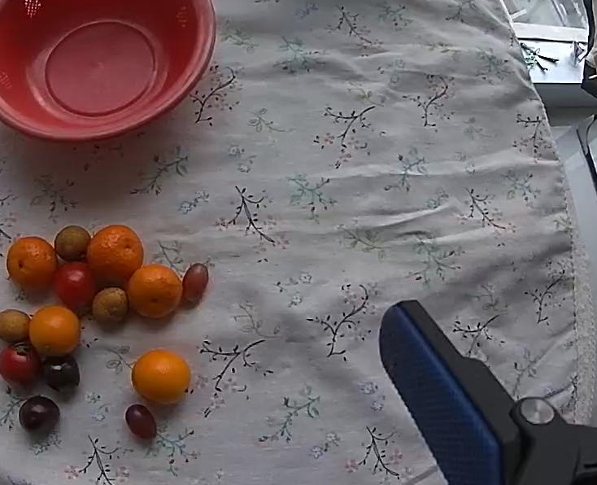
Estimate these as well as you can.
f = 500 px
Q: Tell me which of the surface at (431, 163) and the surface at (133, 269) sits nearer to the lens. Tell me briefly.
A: The closer one is the surface at (133, 269).
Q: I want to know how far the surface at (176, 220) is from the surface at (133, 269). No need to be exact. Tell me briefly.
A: About 2 inches.
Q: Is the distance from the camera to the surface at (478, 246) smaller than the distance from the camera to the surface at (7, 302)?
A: Nope.
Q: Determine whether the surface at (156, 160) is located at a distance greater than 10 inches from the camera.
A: Yep.
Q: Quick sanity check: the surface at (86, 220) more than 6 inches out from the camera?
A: Yep.
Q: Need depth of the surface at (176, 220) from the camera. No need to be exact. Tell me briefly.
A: The surface at (176, 220) sits about 14 inches away.
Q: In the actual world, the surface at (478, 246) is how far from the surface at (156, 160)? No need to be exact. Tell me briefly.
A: My estimate is 11 inches.
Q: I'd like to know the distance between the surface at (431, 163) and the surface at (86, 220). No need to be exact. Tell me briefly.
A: It comes to 11 inches.
